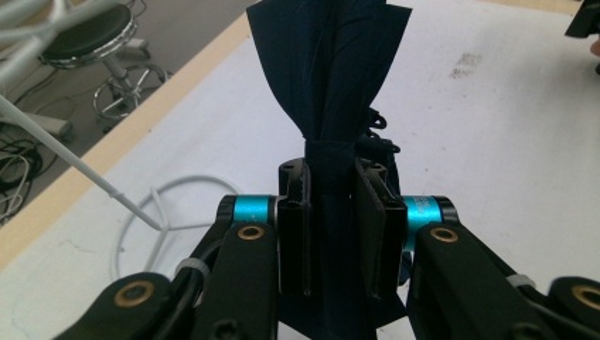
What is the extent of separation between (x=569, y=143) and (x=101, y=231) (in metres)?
0.462

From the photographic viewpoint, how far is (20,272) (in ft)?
0.952

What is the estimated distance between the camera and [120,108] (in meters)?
1.316

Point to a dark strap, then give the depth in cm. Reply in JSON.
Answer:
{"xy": [330, 152], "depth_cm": 8.8}

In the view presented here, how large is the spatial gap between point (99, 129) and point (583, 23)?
1.561m

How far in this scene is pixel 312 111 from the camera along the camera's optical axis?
0.276 ft

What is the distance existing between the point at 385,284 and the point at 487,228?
0.734 feet

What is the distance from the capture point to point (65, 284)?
278 millimetres

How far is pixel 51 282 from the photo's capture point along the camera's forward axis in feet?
0.921

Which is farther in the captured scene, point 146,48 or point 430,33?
point 146,48

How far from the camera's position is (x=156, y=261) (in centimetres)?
27.9

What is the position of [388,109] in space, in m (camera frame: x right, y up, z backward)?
(0.098, 0.067, -0.342)

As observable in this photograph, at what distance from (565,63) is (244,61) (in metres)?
0.387

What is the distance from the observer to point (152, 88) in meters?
1.348

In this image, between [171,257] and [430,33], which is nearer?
[171,257]

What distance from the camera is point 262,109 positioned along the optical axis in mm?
367

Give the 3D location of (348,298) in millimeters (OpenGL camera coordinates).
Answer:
(14, -36, -86)

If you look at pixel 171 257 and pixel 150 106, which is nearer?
pixel 171 257
